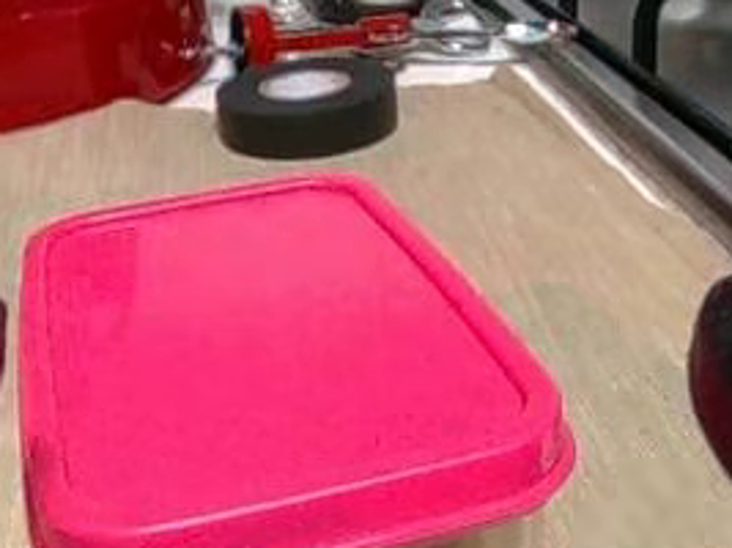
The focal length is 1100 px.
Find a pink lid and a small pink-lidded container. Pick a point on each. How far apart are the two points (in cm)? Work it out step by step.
Pink lid: pixel (270, 387), depth ~ 13.9 cm
Small pink-lidded container: pixel (294, 445), depth ~ 12.7 cm
Offset across the image ~ 0.6 cm
Depth offset = 13.9 - 12.7 = 1.2 cm
Distance = sqrt(offset across the image**2 + depth offset**2) = sqrt(0.6**2 + 1.2**2) = 1.3 cm
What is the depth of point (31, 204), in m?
0.401
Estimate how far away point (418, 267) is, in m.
0.163
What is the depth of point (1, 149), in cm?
45.7
